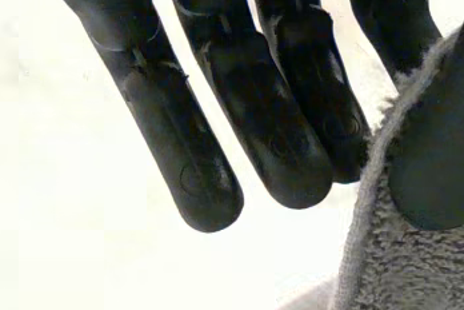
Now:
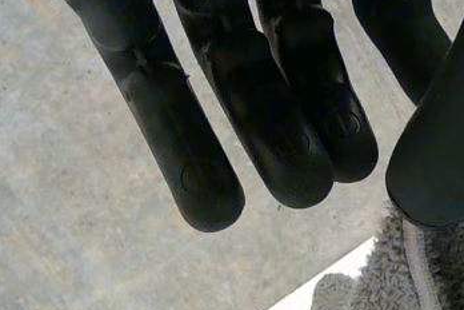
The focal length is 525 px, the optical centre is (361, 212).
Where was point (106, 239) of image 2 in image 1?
out of view
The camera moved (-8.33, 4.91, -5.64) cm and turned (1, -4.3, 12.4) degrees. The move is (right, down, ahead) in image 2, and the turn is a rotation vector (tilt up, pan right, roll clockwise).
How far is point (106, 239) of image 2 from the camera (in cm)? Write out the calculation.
Same point in image 1: out of view, so can't triangulate
Estimated depth ≈ 60.1 cm
